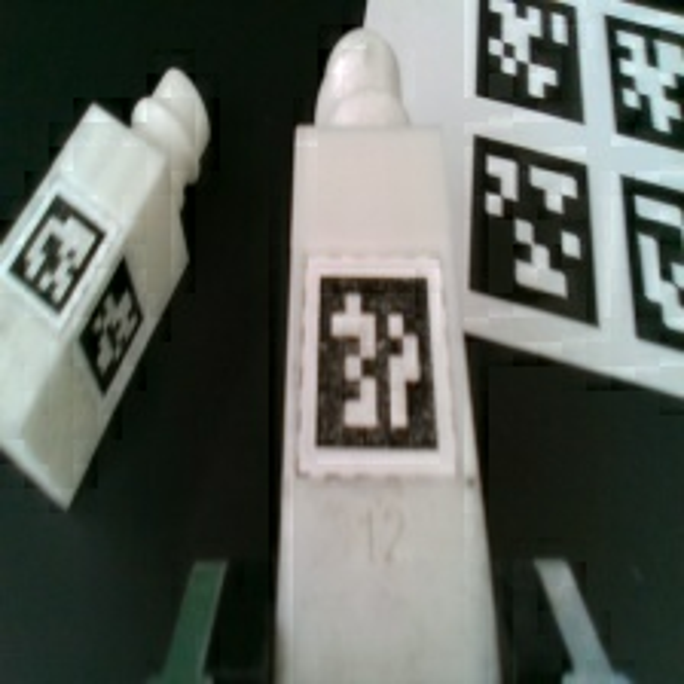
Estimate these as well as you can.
If you measured straight from the spot at pixel (25, 35) to the spot at pixel (615, 523) with a ruler, what would you get (cm)? Format: JSON Answer: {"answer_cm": 26.3}
Which one is more distant from the lens: the spot at pixel (25, 35) or the spot at pixel (236, 334)? Format: JSON Answer: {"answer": "spot at pixel (25, 35)"}
distance from camera to the spot at pixel (615, 523) (cm)? Format: JSON Answer: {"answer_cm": 15.4}
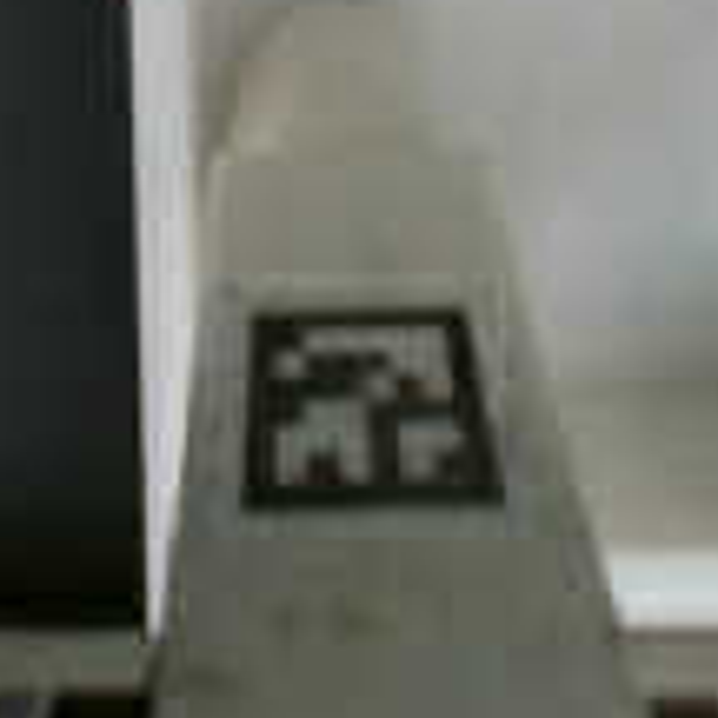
If you measured straight from the spot at pixel (674, 388) to the spot at pixel (202, 408) with a ruler, what would you get (cm)? Format: JSON Answer: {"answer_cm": 10.6}
Which one is more distant from the lens: the spot at pixel (282, 481) or the spot at pixel (674, 388)? Format: JSON Answer: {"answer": "spot at pixel (674, 388)"}
distance from camera to the spot at pixel (295, 103) (cm)? Format: JSON Answer: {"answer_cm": 14.3}
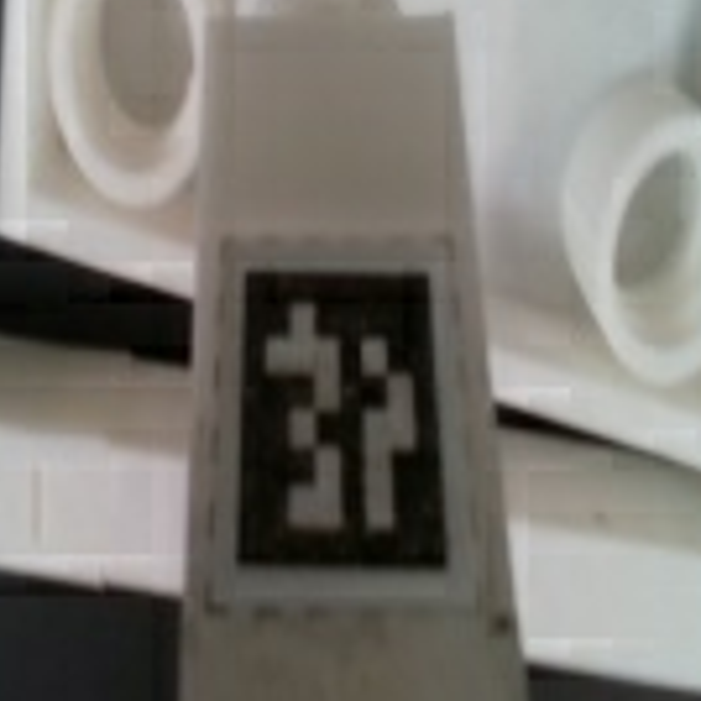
If you measured straight from the spot at pixel (614, 368) to the spot at pixel (39, 442) with a ruler, what would you get (cm)? Format: JSON Answer: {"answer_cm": 13.1}
Which one is more distant from the lens: the spot at pixel (567, 682) or the spot at pixel (34, 316)? Format: JSON Answer: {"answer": "spot at pixel (567, 682)"}
distance from camera to the spot at pixel (60, 102) (cm)? Format: JSON Answer: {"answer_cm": 16.7}
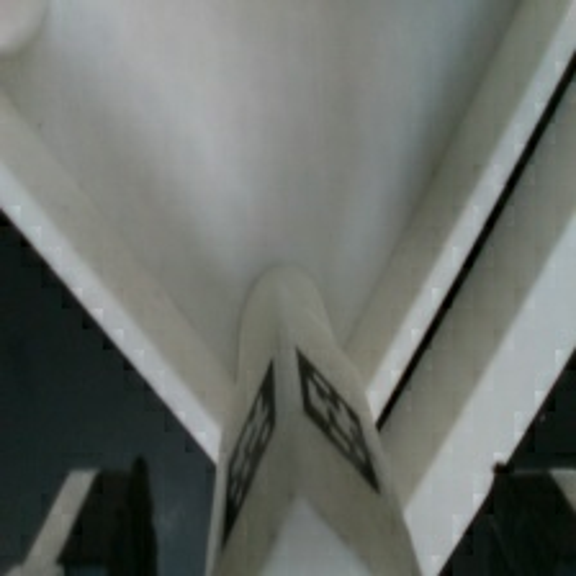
If you measured straight from the spot at pixel (114, 407) to the spot at pixel (500, 284) with a ruler, what would you get (cm)? Format: JSON Answer: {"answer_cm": 14.0}
distance from camera to the spot at pixel (549, 294) (cm)? Format: JSON Answer: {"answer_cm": 12.7}
